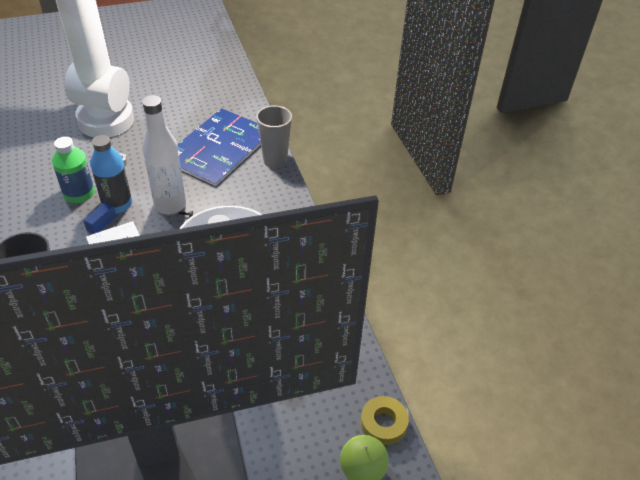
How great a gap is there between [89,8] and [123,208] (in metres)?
0.37

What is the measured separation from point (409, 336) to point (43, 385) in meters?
1.58

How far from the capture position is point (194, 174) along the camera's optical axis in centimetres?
133.4

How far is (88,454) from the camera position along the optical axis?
3.054 feet

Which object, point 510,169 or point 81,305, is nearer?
point 81,305

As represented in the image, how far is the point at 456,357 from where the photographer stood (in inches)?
84.11

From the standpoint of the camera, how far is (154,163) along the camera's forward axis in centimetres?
117.8

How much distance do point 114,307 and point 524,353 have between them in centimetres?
173.8

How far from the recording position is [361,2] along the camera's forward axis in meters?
3.68

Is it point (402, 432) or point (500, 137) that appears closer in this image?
point (402, 432)

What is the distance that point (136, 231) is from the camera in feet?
3.92

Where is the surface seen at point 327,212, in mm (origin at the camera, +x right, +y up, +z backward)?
(7, 26, -648)

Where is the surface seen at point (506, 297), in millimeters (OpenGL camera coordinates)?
(629, -194, -2308)

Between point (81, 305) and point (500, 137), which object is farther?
point (500, 137)

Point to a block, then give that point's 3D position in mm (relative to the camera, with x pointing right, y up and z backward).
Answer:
[99, 218], at (-392, 38, -1215)

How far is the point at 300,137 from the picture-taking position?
286.8 cm

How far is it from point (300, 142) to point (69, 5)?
5.474ft

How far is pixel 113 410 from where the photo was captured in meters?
0.79
